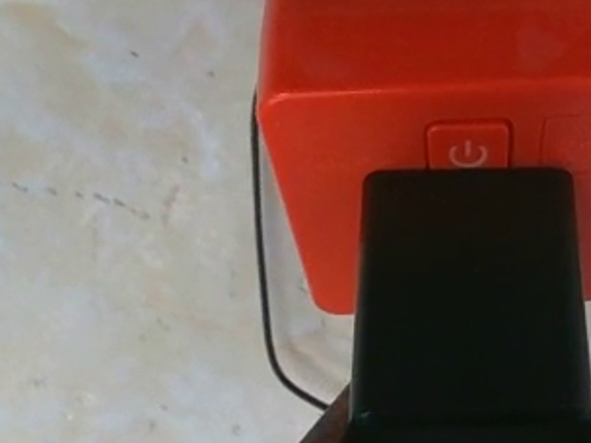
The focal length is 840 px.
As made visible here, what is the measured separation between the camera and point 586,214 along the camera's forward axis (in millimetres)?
129

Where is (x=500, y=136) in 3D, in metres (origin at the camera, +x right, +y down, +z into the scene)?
(0.029, -0.012, 0.119)

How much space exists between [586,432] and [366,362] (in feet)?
0.099

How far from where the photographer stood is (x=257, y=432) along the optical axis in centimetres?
23.6

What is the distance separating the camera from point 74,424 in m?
0.243

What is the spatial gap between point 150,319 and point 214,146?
49 mm

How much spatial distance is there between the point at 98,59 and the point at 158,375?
82mm

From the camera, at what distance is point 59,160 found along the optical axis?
0.747 ft

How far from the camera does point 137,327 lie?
234mm

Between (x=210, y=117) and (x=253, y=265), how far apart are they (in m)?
0.038

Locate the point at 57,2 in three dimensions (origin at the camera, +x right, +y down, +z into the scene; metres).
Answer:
(-0.053, -0.051, 0.220)

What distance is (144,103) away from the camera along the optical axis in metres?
0.222

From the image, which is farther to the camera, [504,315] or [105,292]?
[105,292]

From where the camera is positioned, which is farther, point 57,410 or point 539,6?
point 57,410

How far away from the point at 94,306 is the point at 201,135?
5.3cm

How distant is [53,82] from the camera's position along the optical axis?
0.224 m

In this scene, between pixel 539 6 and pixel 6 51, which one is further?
pixel 6 51

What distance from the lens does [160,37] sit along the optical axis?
218 millimetres

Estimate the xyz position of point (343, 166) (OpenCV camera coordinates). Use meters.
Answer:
(0.008, -0.008, 0.127)

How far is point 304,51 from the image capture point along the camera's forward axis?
0.399 feet
